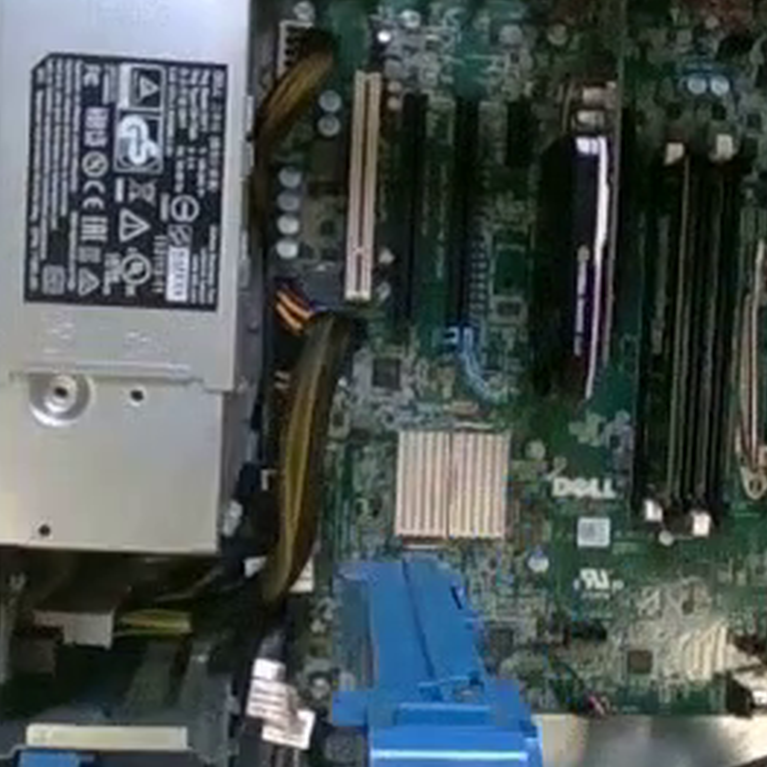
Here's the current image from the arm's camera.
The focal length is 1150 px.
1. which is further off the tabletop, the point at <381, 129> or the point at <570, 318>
The point at <570, 318>.
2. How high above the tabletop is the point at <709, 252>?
1.8 centimetres.
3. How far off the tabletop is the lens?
47.4 centimetres.
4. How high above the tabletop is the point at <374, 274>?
2.2 centimetres.
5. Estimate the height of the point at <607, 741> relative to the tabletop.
0.0 centimetres.
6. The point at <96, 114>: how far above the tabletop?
16.8 centimetres.
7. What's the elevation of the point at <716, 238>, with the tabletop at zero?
1.7 centimetres.
